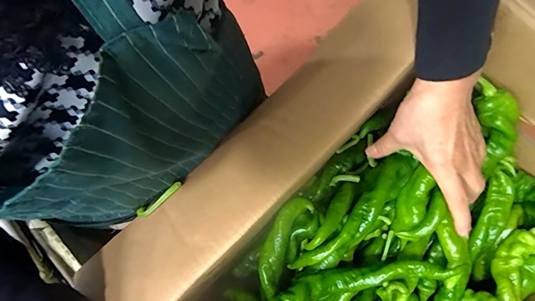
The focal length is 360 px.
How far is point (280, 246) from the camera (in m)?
0.40
